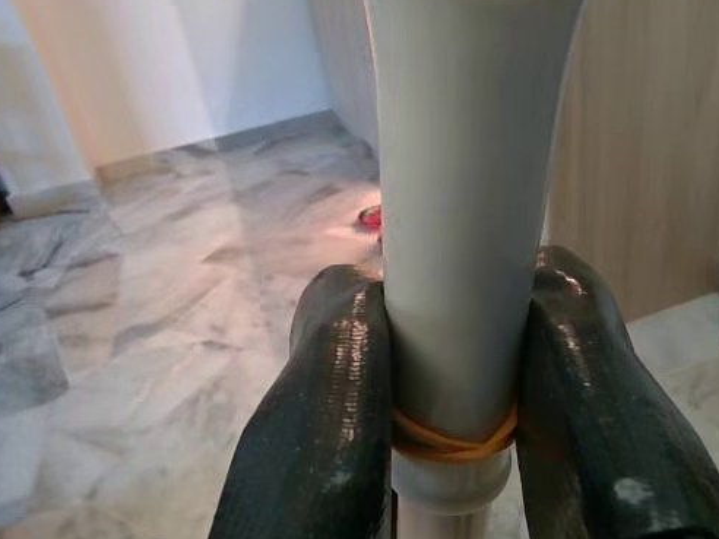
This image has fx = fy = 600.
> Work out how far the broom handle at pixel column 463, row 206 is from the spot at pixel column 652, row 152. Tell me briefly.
About 114.4 cm.
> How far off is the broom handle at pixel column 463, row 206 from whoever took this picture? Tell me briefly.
Maybe 6.6 cm.
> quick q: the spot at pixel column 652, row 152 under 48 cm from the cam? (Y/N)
N
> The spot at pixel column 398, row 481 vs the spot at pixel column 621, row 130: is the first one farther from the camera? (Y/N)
N
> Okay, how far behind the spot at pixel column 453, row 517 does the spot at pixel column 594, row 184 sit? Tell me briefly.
Around 95.0 cm deeper.
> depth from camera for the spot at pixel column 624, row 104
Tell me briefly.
99.1 cm, roughly.
